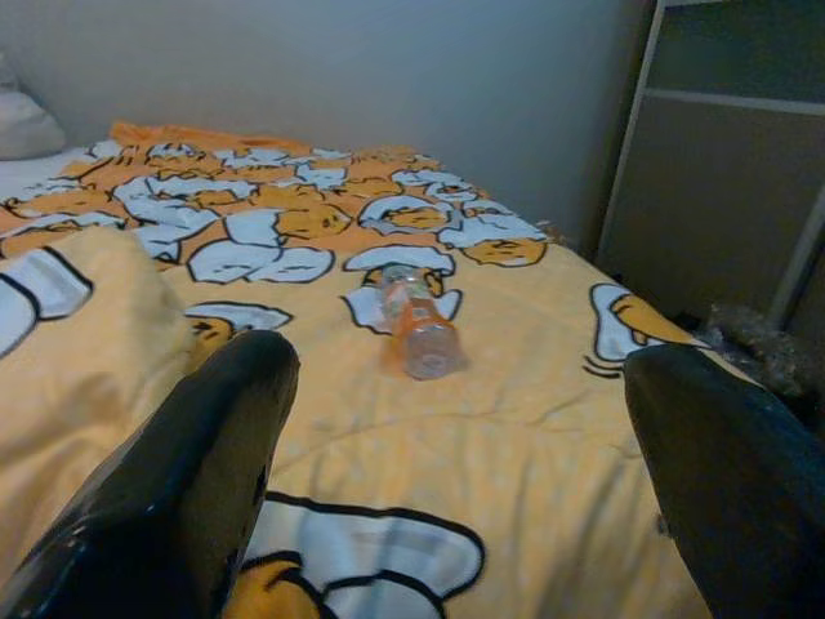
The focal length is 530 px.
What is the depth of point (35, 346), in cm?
35.1
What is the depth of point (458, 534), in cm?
33.5
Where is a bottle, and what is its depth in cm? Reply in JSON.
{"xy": [426, 335], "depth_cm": 42.7}
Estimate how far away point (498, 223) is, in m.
0.833
